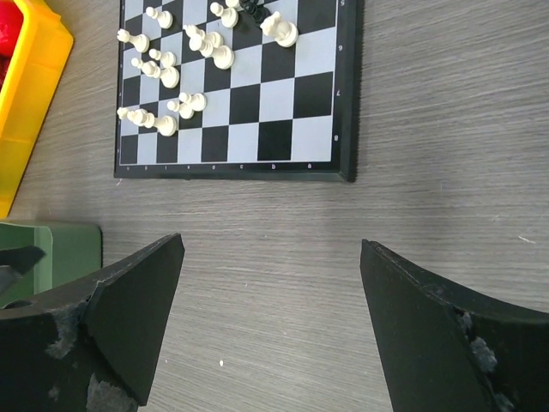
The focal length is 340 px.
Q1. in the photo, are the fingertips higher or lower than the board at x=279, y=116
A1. Lower.

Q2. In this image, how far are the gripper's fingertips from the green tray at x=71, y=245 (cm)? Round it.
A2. About 33 cm.

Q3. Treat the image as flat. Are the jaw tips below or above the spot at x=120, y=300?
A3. Above.

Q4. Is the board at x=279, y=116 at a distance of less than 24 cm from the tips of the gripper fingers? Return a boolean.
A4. True

